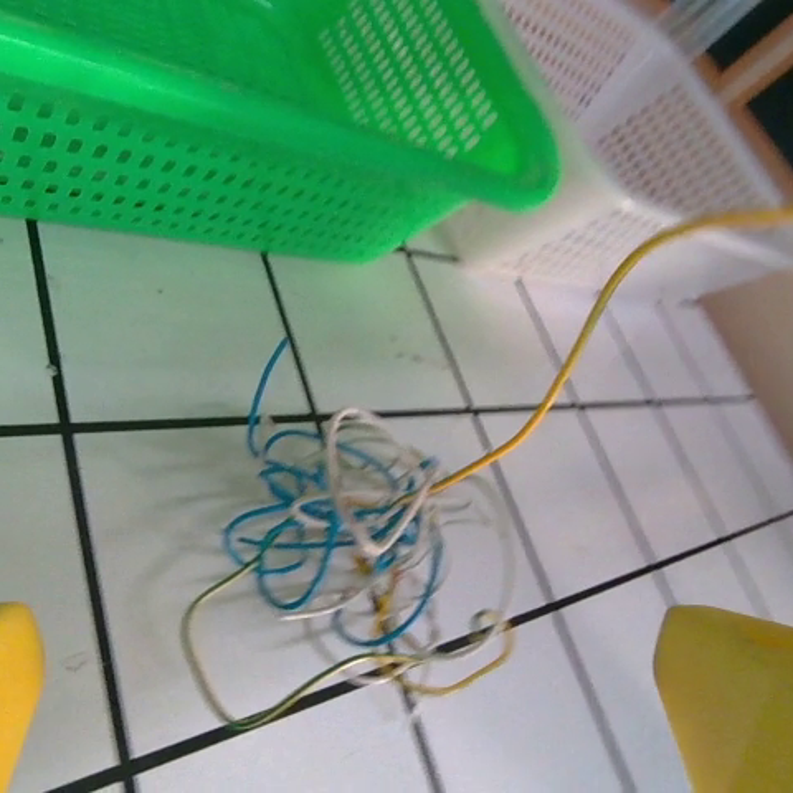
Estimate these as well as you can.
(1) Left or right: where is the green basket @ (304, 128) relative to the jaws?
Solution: left
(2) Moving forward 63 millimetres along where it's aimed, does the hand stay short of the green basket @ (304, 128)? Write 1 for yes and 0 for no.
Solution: 1
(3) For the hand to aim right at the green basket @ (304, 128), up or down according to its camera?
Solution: up
